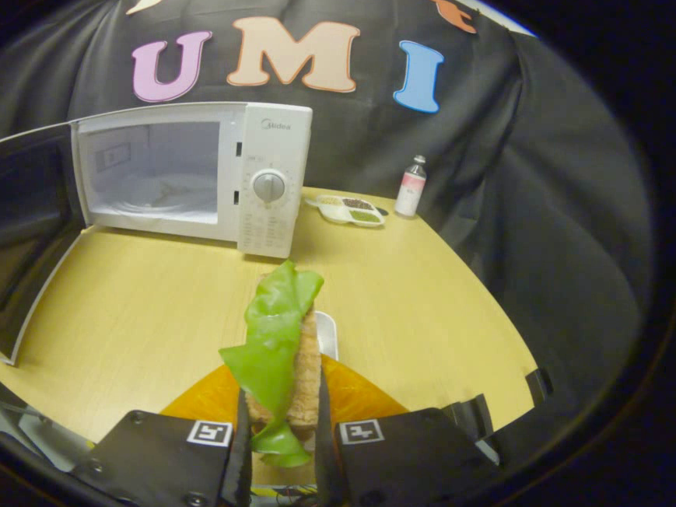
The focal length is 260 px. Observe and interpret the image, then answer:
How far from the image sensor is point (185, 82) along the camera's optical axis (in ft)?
1.51

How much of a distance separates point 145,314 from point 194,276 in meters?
0.10

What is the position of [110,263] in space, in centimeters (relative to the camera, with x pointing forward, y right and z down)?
(27.2, -35.6, 2.0)

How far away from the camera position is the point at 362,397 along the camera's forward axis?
0.09m

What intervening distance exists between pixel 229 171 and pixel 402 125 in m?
0.60

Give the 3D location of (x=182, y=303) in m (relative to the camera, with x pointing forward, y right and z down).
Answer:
(0.265, -0.193, 0.074)

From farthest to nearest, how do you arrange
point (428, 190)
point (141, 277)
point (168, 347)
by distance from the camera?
point (428, 190), point (141, 277), point (168, 347)

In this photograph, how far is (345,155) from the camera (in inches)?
27.88

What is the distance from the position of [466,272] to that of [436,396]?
359 mm

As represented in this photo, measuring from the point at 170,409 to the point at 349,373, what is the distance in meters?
0.09

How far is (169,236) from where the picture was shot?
0.38m

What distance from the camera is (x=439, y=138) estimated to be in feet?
2.29

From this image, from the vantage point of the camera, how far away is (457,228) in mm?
937

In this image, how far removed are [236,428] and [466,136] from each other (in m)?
0.97

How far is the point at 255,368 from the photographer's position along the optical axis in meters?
0.10

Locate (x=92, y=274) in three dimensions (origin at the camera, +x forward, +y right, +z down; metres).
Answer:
(0.239, -0.365, 0.039)

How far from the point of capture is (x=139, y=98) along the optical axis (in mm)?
440

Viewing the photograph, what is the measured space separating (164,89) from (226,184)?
577 millimetres

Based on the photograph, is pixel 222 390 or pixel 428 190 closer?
pixel 222 390

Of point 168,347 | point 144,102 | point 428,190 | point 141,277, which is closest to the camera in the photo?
point 168,347

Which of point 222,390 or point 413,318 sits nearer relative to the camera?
point 222,390

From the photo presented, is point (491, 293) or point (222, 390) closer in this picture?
point (222, 390)

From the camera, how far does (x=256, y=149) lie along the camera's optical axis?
0.27 metres
